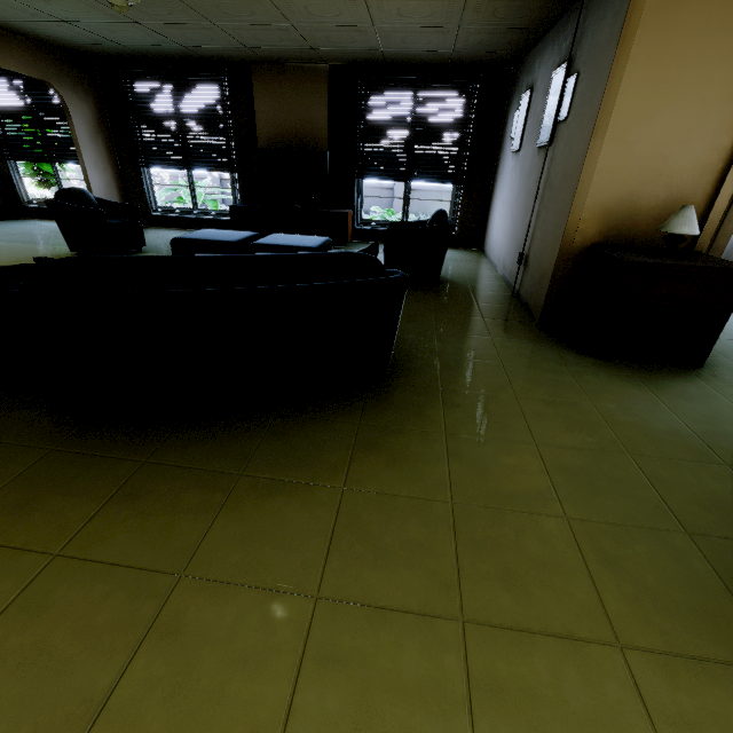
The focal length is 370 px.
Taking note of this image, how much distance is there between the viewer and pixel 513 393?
2.52 metres

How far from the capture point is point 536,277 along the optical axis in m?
3.86

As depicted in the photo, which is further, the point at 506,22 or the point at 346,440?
the point at 506,22

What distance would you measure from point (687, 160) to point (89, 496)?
4.56 metres

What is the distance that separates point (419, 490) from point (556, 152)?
372 cm

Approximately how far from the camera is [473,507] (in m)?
1.65

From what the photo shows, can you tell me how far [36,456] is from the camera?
1.81 m

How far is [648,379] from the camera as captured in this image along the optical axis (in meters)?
2.79

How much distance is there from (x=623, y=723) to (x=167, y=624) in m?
1.37

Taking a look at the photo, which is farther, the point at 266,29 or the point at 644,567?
the point at 266,29

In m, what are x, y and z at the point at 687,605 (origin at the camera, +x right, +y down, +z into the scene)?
(1.15, 0.85, 1.31)

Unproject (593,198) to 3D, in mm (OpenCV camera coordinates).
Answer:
(1932, -1426, 3115)

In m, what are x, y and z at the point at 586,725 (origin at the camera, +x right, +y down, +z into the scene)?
(0.61, 0.99, 1.01)

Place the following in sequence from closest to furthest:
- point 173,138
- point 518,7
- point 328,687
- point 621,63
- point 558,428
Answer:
1. point 328,687
2. point 558,428
3. point 621,63
4. point 518,7
5. point 173,138

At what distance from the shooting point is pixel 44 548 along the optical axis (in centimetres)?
139

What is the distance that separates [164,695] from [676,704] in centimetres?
146

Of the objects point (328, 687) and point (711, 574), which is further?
point (711, 574)

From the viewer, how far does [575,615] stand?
4.14 feet

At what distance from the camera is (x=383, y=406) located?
7.62 ft

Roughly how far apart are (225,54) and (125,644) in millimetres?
7661

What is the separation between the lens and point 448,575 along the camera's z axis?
1.37 meters

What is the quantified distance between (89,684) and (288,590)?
579 mm

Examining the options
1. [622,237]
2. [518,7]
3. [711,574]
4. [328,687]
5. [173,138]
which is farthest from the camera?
[173,138]
